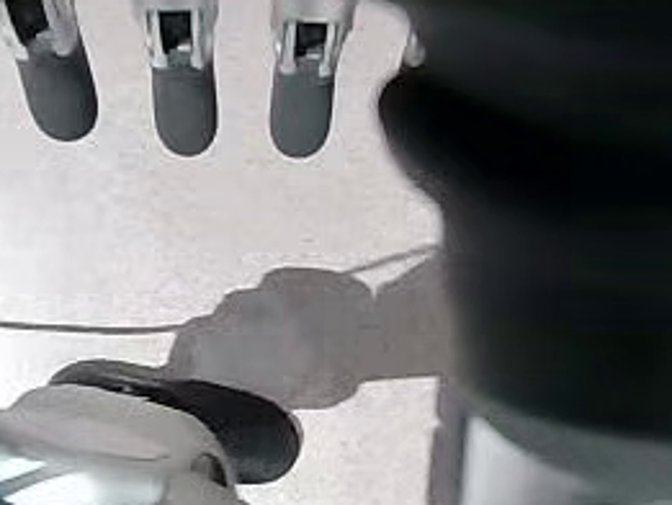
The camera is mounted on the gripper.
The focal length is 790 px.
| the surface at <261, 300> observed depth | 65.8 centimetres |
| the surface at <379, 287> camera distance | 68.7 centimetres |
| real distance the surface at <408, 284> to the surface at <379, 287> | 2.5 centimetres |
